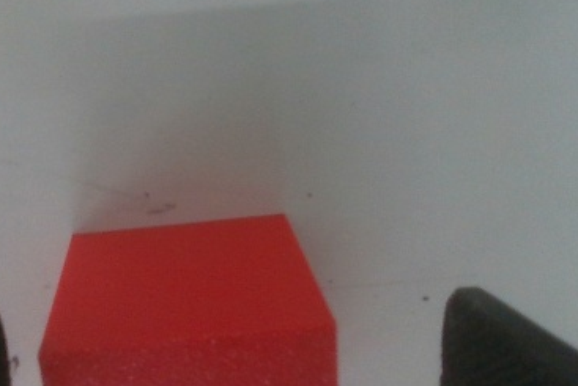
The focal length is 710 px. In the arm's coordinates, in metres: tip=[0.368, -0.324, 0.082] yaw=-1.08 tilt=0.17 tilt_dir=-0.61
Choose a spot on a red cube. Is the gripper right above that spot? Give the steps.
Red cube: at (189, 345)
Going straight down, the gripper lands at: (231, 352)
Gap right in the image ≈ -0.007 m
Gap up in the image ≈ 0.002 m
Image right, in the arm's axes = (cos(yaw), sin(yaw)) = (cos(-1.08), sin(-1.08)) = (0.471, -0.882)
Image up, in the arm's axes = (-sin(yaw), cos(yaw)) = (0.882, 0.471)
Move = gap right × image right + gap up × image up = -0.007 × (0.471, -0.882) + 0.002 × (0.882, 0.471) = (-0.002, 0.007) m
Goal = tip + move = (0.368, -0.324) + (-0.002, 0.007) = (0.366, -0.317) m
Length of the move = √((-0.002)² + 0.007²) = 0.007 m
Lined up (within 0.02 m)? 0.007 < 0.02, so yes
